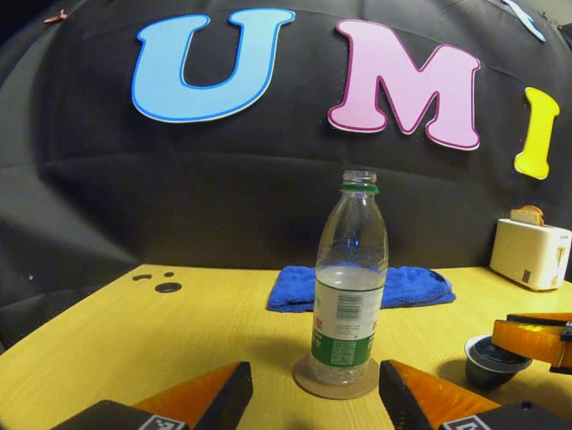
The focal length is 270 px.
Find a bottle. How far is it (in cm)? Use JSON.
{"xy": [352, 252], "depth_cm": 20.7}
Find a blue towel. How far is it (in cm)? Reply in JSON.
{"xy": [415, 287], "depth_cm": 47.5}
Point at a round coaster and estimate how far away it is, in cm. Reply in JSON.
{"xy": [345, 391], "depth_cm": 23.0}
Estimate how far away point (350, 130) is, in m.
0.46
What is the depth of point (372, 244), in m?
0.21
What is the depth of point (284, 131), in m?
0.45
